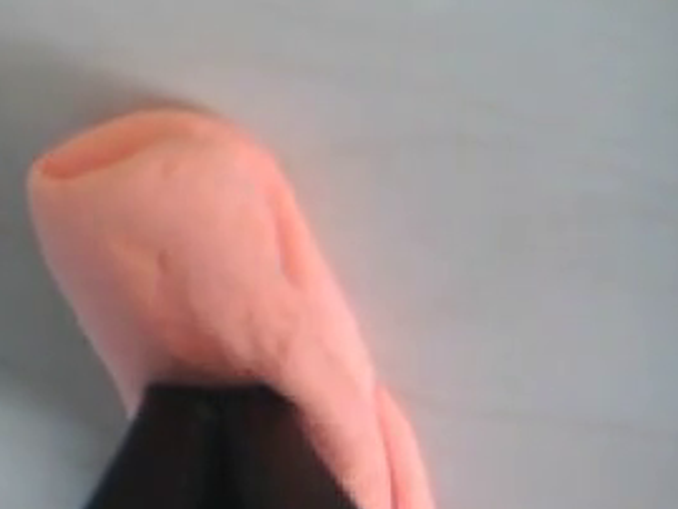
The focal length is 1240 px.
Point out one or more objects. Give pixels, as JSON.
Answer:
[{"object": "clay", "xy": [197, 268]}]

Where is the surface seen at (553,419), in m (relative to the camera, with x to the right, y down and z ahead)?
(0.020, 0.015, 0.123)

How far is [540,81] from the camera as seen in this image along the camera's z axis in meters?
0.11

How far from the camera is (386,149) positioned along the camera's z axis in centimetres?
11.1

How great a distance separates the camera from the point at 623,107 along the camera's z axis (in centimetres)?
10.6

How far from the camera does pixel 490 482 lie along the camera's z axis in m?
0.13

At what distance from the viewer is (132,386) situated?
121mm

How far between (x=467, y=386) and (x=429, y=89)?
0.03m

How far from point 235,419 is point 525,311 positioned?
0.096 ft

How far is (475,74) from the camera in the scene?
0.11 metres

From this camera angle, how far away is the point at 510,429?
0.409 feet

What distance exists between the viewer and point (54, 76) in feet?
0.37

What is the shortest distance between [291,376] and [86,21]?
38mm

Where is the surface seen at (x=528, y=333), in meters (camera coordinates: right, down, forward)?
(0.017, 0.007, 0.119)

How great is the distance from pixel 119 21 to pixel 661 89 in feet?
0.15
